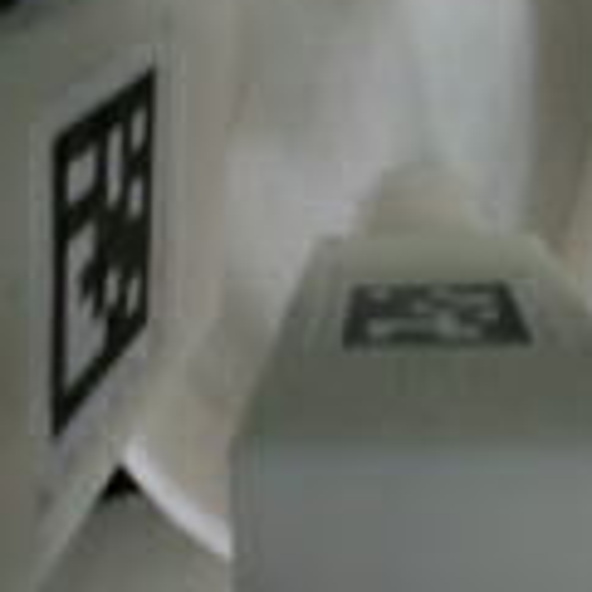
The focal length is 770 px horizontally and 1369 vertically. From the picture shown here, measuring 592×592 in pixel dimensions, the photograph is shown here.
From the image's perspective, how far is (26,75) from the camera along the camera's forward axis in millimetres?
78

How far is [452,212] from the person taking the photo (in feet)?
0.46

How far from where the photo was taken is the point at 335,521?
0.205ft

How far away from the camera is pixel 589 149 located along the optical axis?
0.13 meters

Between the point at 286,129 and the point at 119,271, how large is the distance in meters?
0.05

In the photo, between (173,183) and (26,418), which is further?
(173,183)

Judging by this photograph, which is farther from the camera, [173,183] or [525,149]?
[525,149]

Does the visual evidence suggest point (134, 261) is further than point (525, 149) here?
No

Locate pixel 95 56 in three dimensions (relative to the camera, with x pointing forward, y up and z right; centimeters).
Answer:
(8.9, 1.5, -2.2)

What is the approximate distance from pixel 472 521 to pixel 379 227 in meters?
0.08

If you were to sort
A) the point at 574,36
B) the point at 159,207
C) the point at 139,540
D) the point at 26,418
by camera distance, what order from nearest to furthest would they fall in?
the point at 26,418
the point at 159,207
the point at 574,36
the point at 139,540

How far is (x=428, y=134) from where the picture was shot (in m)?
0.14

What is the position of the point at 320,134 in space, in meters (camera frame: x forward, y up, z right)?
(0.143, 0.017, 0.004)

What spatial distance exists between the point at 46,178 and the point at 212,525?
0.06 m

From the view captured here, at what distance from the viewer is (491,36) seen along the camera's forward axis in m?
0.13

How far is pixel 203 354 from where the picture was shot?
0.496ft

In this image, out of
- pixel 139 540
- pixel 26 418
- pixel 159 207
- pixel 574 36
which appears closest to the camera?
pixel 26 418

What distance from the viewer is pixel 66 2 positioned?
3.33 inches

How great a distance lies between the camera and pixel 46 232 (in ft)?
0.27

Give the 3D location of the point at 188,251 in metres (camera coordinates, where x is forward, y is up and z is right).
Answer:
(0.121, 0.004, -0.016)

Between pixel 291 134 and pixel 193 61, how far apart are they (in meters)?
0.03
